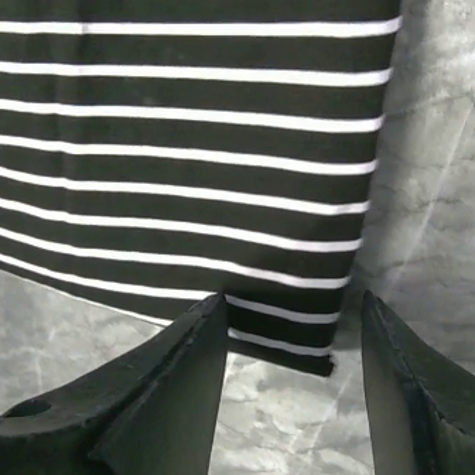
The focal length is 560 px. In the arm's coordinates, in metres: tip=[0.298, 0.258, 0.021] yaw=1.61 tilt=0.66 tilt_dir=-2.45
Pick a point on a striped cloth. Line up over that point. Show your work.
Striped cloth: pixel (120, 102)
Spot straight below the gripper: (292, 310)
Offset right in the picture ≈ -0.046 m
Offset up in the picture ≈ 0.053 m
Picture right, in the arm's axes = (cos(yaw), sin(yaw)) = (cos(1.61), sin(1.61)) = (-0.039, 0.999)
Picture up, in the arm's axes = (-sin(yaw), cos(yaw)) = (-0.999, -0.039)
Move = offset right × picture right + offset up × picture up = -0.046 × (-0.039, 0.999) + 0.053 × (-0.999, -0.039) = (-0.051, -0.048) m
New position = tip + move = (0.298, 0.258) + (-0.051, -0.048) = (0.247, 0.210) m
Distance to move = √((-0.051)² + (-0.048)²) = 0.070 m
Lined up before the move (within 0.02 m)? 0.070 ≥ 0.02, so no
